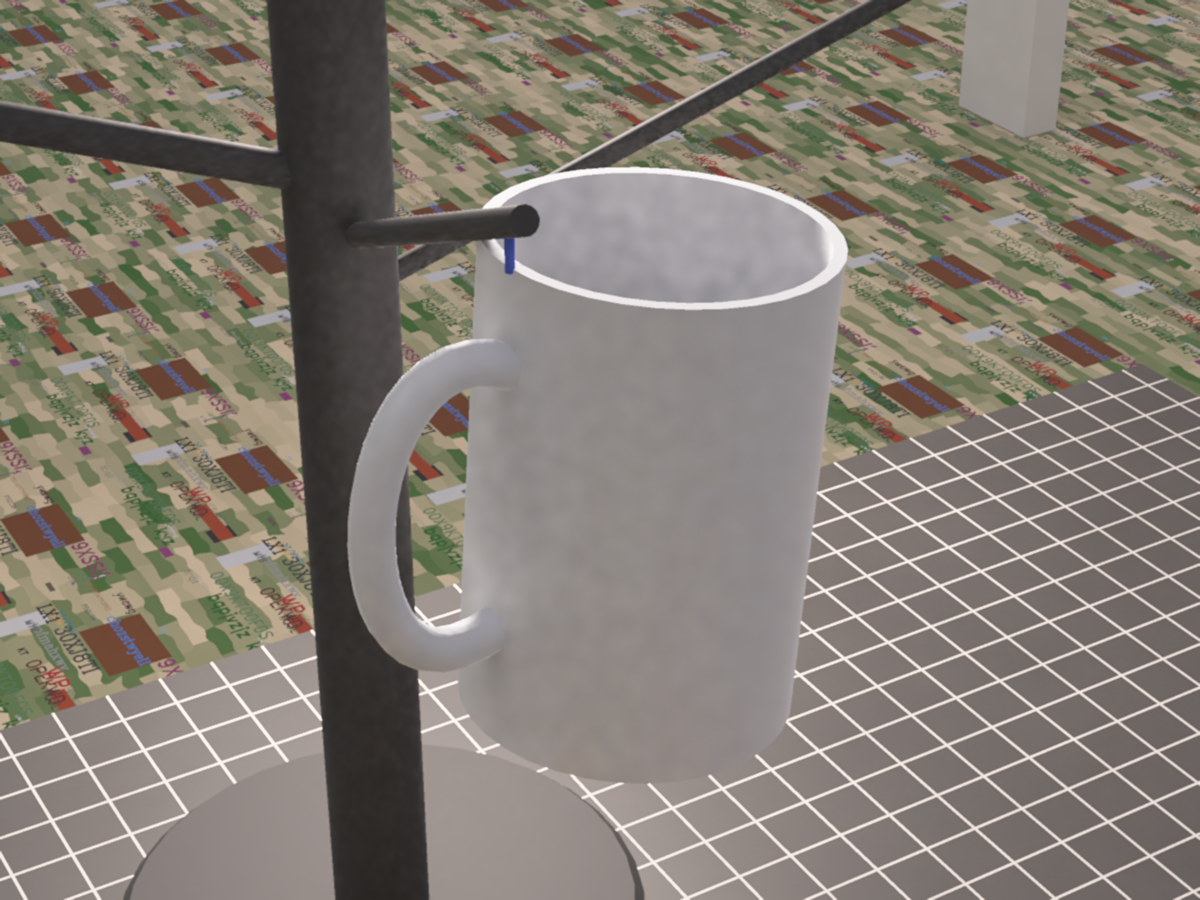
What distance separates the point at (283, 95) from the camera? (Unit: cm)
The camera is 53.9cm from the point at (283, 95).
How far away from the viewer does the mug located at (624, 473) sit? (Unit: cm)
About 46.8cm.
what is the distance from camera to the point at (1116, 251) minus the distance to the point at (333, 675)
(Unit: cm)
Looks like 208.8cm.
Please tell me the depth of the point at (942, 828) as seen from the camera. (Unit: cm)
It's about 72.7cm away.
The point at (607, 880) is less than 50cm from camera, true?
No.
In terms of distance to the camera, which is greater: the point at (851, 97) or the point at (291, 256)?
The point at (851, 97) sits farther back.
